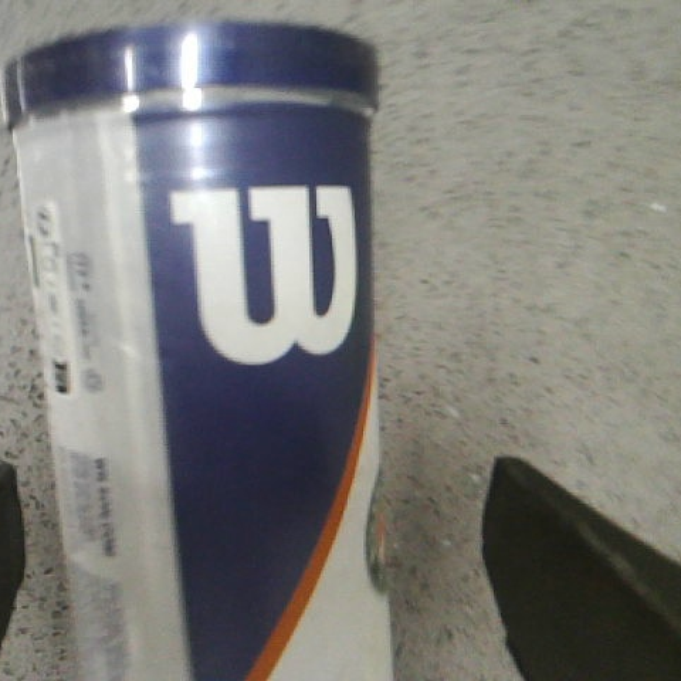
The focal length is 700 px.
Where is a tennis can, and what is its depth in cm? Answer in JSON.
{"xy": [195, 163], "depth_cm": 8.7}
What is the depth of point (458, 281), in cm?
21.8
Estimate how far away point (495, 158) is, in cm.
21.5
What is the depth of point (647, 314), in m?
0.241
